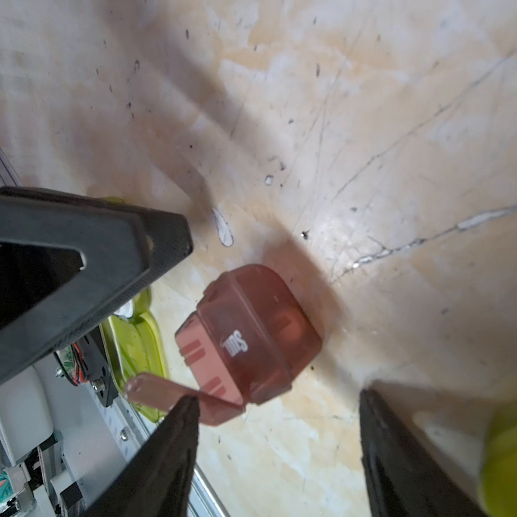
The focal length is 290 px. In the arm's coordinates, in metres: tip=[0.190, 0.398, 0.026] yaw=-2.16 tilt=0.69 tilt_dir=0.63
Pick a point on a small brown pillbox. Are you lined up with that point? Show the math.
Small brown pillbox: at (248, 331)
Going straight down, the gripper lands at: (311, 383)
Gap right in the image ≈ -0.009 m
Gap up in the image ≈ 0.028 m
Image right, in the arm's axes = (cos(yaw), sin(yaw)) = (cos(-2.16), sin(-2.16)) = (-0.556, -0.831)
Image up, in the arm's axes = (-sin(yaw), cos(yaw)) = (0.831, -0.556)
Move = gap right × image right + gap up × image up = -0.009 × (-0.556, -0.831) + 0.028 × (0.831, -0.556) = (0.028, -0.008) m
Goal = tip + move = (0.190, 0.398) + (0.028, -0.008) = (0.218, 0.390) m
Length of the move = √(0.028² + (-0.008)²) = 0.029 m
Lined up (within 0.02 m)? 0.029 ≥ 0.02, so no
